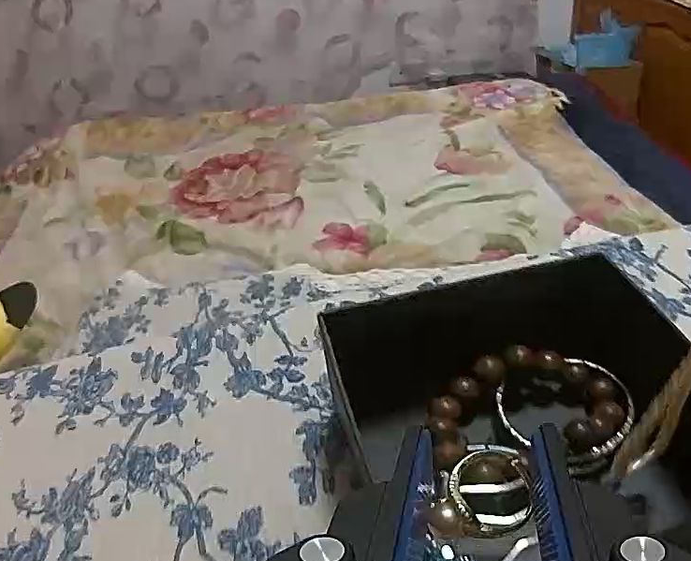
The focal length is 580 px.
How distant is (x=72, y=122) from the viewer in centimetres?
185.3

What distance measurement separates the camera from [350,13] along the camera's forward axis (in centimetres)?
187.4

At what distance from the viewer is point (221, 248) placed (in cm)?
87.7

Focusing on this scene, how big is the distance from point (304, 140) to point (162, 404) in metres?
0.98

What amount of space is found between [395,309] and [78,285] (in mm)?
713

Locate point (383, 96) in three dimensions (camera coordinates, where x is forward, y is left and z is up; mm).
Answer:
(1342, -79, 441)

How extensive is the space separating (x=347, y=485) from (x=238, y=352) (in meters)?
0.10

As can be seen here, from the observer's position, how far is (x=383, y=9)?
74.20 inches

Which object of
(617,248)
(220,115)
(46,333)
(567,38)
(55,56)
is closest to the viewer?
(617,248)

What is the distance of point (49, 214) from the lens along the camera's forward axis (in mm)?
968

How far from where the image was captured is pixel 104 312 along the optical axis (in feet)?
2.12

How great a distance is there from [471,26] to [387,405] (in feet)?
6.61

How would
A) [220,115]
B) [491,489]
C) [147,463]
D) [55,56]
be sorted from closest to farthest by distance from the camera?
[491,489], [147,463], [220,115], [55,56]

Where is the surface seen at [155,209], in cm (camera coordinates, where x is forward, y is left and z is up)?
(100.0, 34.7, 12.7)

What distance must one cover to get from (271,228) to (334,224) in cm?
10.2

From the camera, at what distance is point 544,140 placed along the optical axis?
1112 millimetres

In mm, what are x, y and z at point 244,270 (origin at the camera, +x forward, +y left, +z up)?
(820, 145, 15)

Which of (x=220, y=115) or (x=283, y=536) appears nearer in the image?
(x=283, y=536)

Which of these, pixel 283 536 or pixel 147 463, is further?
pixel 147 463

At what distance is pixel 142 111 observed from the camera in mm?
1906

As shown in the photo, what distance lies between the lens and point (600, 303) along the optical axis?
0.24 meters

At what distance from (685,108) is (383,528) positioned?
1.83 meters

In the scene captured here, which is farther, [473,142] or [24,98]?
[24,98]
